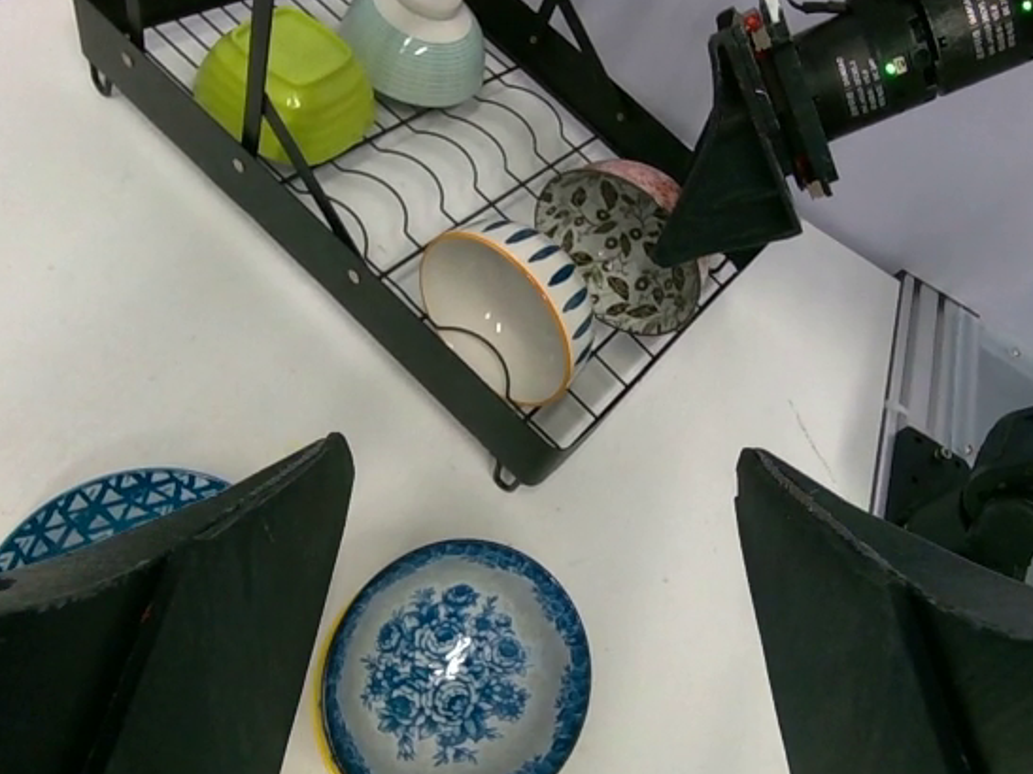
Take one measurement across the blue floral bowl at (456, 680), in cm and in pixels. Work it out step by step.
Actual size ≈ 12.0 cm
Opposite edges: (320, 679), (590, 679)
Size in the image = 590 − 320 = 270 px
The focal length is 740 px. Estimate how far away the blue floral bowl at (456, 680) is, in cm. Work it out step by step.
Depth = focal length × actual size / size in the image = 740 × 12.0 / 270 = 32.9 cm
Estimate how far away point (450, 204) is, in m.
0.52
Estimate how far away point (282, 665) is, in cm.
11.6
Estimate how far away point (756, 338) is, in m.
0.59
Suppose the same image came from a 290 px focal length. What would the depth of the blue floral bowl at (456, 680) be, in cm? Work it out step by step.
Depth = focal length × actual size / size in the image = 290 × 12.0 / 270 = 12.9 cm
